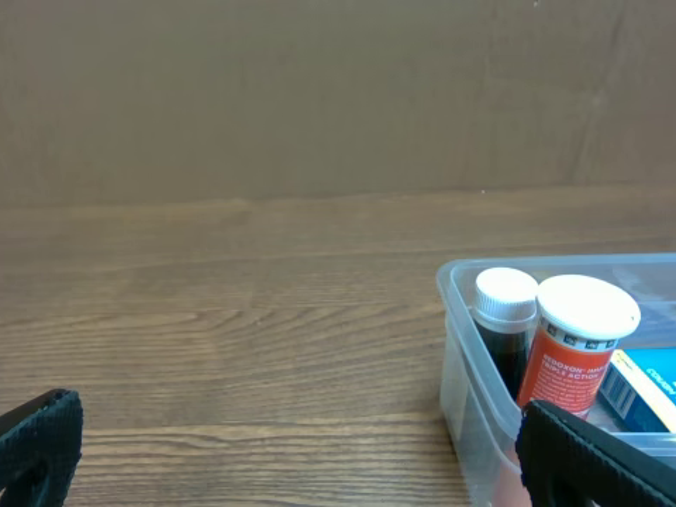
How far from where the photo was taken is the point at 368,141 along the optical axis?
1.929 feet

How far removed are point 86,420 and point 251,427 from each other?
0.112 meters

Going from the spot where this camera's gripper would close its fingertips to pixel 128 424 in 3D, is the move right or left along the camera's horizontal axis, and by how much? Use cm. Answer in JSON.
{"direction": "left", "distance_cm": 12.9}

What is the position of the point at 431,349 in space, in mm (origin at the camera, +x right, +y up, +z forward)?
(71, -74, 360)

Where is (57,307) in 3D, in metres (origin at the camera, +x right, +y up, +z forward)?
(-0.258, -0.050, 0.397)

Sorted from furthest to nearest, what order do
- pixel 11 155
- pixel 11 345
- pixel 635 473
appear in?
pixel 11 155, pixel 11 345, pixel 635 473

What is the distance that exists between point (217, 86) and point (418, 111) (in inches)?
9.73

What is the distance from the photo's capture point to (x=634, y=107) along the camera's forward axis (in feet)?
1.967

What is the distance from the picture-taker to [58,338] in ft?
1.184

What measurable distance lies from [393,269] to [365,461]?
217 millimetres

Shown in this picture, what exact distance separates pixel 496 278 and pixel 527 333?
30 millimetres

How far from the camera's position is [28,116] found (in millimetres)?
529

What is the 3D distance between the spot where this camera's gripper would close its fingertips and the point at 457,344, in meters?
0.179

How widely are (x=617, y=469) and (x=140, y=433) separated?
285 mm

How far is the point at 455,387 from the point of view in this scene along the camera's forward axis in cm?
26.5

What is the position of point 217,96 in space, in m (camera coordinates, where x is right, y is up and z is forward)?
(-0.145, 0.189, 0.540)

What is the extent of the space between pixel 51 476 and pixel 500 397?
0.165m

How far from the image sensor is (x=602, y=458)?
74 millimetres

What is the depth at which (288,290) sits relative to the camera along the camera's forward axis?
427mm

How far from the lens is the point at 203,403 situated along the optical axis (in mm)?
307

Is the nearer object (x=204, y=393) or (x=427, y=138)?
(x=204, y=393)

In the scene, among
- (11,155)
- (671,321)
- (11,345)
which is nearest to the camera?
(671,321)

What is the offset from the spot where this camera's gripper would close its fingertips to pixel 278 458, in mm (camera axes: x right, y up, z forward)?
(-27, -90, 178)

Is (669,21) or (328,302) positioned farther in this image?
(669,21)

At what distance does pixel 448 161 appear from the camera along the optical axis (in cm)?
61.3

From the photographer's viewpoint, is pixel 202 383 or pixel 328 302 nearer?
pixel 202 383

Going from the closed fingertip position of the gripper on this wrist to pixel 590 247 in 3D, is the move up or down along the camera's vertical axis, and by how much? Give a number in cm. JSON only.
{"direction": "up", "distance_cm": 4.1}
